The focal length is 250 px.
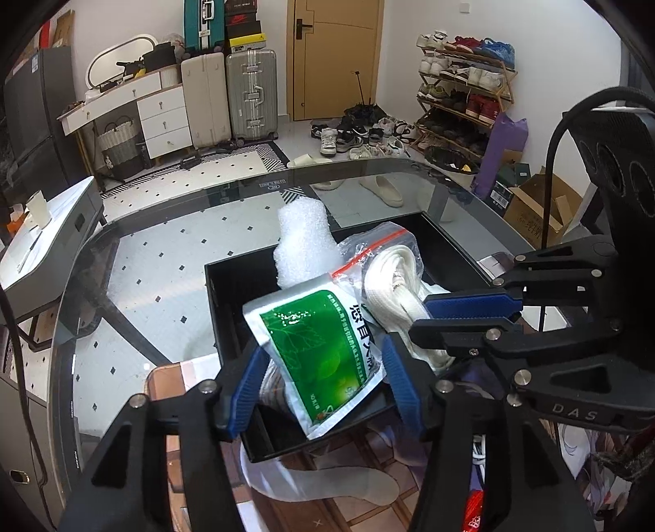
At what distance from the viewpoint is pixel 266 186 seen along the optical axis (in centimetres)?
36.6

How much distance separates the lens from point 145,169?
1408 millimetres

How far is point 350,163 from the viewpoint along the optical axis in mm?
433

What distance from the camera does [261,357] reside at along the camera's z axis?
0.334 ft

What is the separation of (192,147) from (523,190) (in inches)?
82.53

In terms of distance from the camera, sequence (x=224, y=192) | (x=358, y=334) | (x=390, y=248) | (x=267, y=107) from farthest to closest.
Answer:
(x=267, y=107)
(x=224, y=192)
(x=390, y=248)
(x=358, y=334)

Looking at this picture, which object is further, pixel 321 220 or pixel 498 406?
pixel 321 220

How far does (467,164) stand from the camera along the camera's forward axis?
88.1 cm

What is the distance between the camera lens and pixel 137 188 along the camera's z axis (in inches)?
48.45

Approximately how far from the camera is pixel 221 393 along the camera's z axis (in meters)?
0.074

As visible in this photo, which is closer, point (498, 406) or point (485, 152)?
point (498, 406)

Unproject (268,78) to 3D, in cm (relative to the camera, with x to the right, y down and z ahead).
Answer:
(-38.4, -129.2, 128.1)

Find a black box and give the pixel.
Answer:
(229, 303)

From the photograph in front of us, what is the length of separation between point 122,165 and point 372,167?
1884 millimetres

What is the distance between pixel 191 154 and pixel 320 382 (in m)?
1.866

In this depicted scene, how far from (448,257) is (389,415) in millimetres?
124

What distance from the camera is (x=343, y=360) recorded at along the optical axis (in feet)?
0.395

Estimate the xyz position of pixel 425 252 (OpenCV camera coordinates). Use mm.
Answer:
(83, -16, 199)
